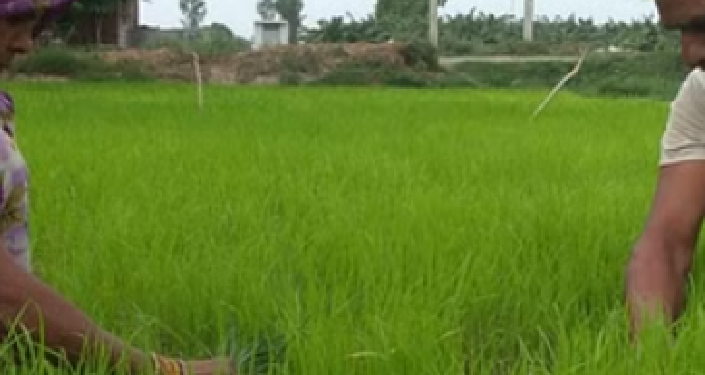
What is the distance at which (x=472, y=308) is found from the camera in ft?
7.23

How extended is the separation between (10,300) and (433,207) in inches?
77.3

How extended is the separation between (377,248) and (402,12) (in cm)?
2681

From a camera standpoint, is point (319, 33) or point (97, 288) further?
point (319, 33)

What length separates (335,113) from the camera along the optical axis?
837 cm

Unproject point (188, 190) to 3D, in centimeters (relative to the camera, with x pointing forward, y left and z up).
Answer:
(372, 51, -1)

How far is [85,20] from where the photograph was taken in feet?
72.8

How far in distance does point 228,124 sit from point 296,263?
4.47m

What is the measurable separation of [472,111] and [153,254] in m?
6.66

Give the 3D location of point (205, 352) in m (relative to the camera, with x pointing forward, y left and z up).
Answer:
(2.00, 0.25, -0.28)

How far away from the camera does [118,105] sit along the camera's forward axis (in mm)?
9026

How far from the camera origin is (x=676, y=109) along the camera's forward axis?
226cm

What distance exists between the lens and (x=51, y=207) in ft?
10.8

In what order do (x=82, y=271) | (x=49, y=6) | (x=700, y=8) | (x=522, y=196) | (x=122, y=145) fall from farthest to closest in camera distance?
1. (x=122, y=145)
2. (x=522, y=196)
3. (x=82, y=271)
4. (x=700, y=8)
5. (x=49, y=6)

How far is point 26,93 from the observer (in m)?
11.0

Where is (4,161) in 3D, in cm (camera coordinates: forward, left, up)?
(159, 46, 3)

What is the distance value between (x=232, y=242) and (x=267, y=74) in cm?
1460

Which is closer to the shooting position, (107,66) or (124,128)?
(124,128)

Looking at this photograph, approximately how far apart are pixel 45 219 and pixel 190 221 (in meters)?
0.38

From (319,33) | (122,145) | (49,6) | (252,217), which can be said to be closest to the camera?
(49,6)

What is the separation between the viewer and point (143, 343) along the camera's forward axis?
6.27ft

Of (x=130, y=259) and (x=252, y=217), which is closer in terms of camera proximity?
(x=130, y=259)

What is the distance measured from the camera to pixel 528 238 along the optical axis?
2.80m
